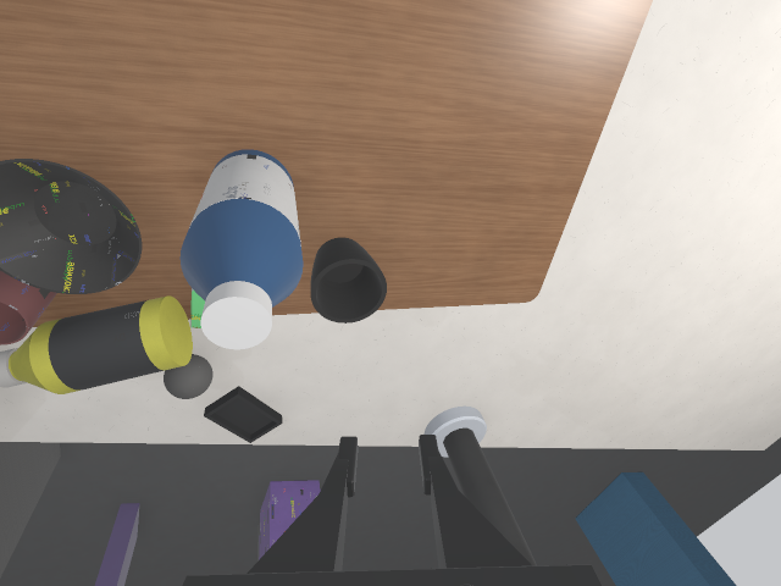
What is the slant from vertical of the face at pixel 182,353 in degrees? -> About 0°.
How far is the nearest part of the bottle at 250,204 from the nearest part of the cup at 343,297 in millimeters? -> About 35 mm.
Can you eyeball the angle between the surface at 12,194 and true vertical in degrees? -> About 35°.
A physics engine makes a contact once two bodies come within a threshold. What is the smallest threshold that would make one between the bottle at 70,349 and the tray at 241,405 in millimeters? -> About 84 mm.
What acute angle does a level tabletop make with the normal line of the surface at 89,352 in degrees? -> About 58°.
